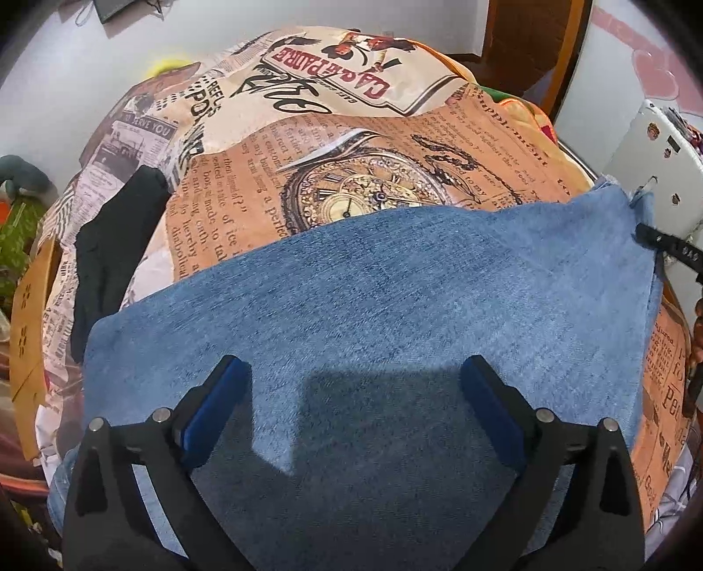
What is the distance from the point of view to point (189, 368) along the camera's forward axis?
0.348 ft

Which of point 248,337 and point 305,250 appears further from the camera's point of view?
point 305,250

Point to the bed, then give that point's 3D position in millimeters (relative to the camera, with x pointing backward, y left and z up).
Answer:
(334, 131), at (-225, 18, 142)

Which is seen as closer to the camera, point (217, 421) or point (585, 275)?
point (217, 421)

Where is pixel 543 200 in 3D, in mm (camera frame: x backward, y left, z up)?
(-230, -206, 90)

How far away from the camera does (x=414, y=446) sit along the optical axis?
90mm

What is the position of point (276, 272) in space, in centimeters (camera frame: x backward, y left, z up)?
(-13.1, 3.8, 0.5)

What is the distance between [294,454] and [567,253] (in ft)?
0.753

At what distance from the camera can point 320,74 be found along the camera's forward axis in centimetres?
31.1

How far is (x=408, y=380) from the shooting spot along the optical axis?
10.6cm

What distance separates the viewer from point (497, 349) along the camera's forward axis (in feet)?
0.364

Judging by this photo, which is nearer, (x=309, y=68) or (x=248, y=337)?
(x=248, y=337)

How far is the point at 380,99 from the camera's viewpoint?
0.965 feet

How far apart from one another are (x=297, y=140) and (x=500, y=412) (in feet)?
0.821

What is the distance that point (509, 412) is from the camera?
0.067m

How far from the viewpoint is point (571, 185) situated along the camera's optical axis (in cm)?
23.2

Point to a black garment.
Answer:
(109, 245)

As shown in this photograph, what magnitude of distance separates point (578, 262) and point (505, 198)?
9.3 centimetres

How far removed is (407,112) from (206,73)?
0.441 meters
